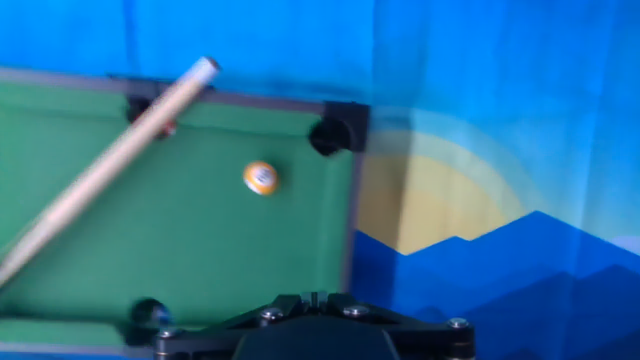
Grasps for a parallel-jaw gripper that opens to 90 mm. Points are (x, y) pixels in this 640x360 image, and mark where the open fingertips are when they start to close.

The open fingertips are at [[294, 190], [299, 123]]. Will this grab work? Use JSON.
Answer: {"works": false, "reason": "misses"}

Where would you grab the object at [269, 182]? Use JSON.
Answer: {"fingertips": [[234, 167], [289, 181]]}

